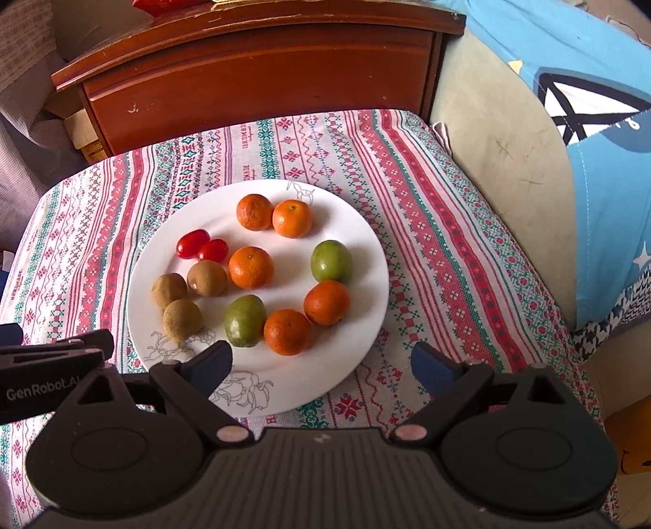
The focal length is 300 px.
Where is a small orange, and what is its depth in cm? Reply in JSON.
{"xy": [292, 215], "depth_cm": 23.0}
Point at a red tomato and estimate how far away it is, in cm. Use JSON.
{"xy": [188, 245], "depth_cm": 22.6}
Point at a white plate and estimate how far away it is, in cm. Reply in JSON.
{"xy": [265, 383], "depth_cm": 17.9}
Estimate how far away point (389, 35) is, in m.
0.256
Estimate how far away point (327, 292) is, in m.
0.189
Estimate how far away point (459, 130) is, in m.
0.306
